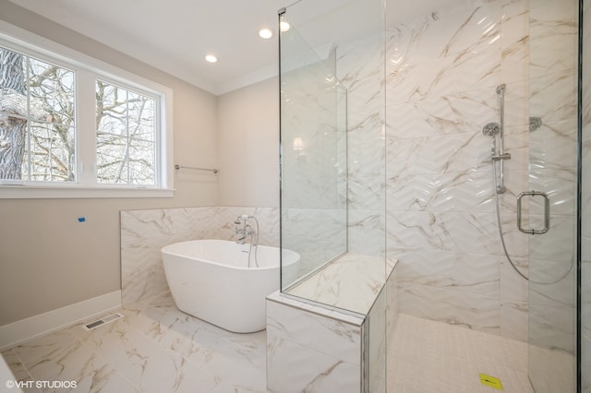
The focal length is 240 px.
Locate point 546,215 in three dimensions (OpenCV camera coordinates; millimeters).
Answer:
(1346, 102, 1266)

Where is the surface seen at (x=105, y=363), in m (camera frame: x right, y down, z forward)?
(-1.24, 1.09, 1.54)

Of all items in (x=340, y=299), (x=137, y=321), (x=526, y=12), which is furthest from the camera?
(x=137, y=321)

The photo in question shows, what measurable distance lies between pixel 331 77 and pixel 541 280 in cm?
198

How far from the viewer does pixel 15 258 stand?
1737 millimetres

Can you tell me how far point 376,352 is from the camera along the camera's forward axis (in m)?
1.27

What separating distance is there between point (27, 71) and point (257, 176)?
6.95 feet

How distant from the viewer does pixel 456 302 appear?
191 centimetres

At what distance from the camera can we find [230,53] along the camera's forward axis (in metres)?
2.55

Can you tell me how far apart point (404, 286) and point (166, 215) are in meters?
2.59

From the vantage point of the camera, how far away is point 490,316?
1799 mm

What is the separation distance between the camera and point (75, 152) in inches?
82.4

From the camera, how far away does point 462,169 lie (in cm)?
187

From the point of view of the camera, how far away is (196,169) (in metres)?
3.05

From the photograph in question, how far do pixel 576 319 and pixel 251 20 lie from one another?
284cm

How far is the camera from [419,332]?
1858 millimetres

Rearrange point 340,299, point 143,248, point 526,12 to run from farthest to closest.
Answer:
point 143,248
point 526,12
point 340,299

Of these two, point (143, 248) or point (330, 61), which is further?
point (143, 248)

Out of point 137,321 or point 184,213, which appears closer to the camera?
point 137,321

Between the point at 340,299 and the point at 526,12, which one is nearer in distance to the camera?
the point at 340,299

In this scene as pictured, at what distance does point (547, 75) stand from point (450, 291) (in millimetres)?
1593

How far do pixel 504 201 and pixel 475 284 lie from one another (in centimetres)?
68

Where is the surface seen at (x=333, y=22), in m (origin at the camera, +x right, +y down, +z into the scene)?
(0.28, -1.28, 1.73)
